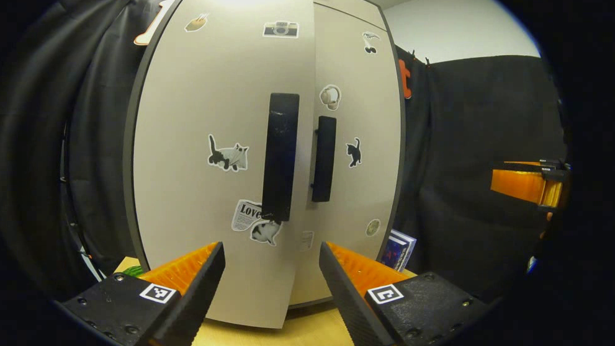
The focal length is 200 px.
camera depth of the newspaper sticker located at (248, 212) (inches)	9.5
the spot at pixel (337, 209) observed depth (inches)	13.4
the spot at pixel (383, 150) observed depth (inches)	14.5
front-most of the spot at pixel (346, 186), the spot at pixel (421, 149)	spot at pixel (346, 186)
